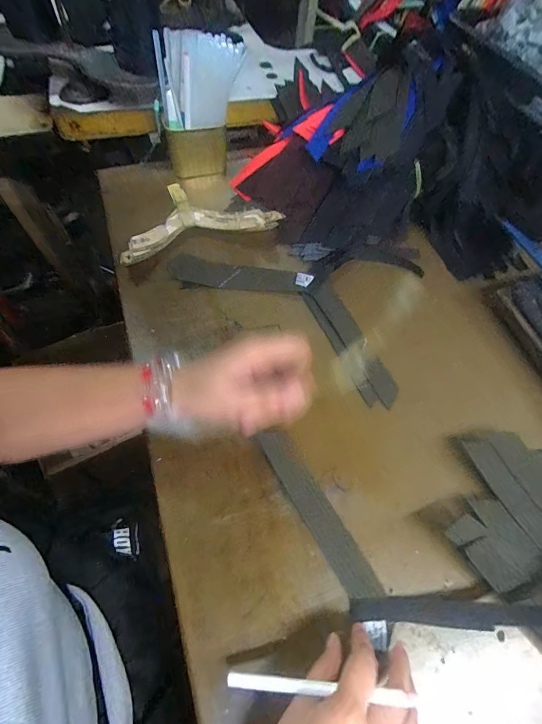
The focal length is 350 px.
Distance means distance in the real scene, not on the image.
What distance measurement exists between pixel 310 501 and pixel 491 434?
0.219 metres

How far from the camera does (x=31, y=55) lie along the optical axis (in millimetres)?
570

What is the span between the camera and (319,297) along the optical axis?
49.6 cm

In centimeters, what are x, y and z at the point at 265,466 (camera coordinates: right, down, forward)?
(-0.6, 11.3, 37.4)

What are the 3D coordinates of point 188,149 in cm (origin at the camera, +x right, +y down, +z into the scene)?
(-14.0, -36.1, 58.9)

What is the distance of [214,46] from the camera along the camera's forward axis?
512mm

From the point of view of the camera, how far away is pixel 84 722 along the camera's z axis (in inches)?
9.58

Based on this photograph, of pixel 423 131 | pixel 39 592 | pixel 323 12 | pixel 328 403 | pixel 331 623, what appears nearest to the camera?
pixel 39 592

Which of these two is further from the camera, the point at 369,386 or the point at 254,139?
the point at 254,139

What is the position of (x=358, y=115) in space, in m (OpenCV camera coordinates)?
(0.122, -0.344, 0.485)

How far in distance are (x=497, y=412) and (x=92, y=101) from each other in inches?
31.75

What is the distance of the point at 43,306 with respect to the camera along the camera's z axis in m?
0.986

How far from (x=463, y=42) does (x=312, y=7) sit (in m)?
1.544

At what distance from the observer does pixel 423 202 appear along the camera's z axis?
55.5 cm

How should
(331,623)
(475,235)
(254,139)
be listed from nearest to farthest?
(331,623) → (475,235) → (254,139)

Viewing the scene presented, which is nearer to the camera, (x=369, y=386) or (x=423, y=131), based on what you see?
(x=369, y=386)

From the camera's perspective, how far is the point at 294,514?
359mm

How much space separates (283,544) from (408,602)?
124mm

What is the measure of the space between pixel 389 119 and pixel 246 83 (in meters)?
0.357

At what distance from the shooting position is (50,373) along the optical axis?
311 millimetres

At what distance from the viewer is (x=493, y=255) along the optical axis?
1.809 feet

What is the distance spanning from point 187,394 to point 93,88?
607 millimetres

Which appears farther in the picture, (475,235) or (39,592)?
(475,235)
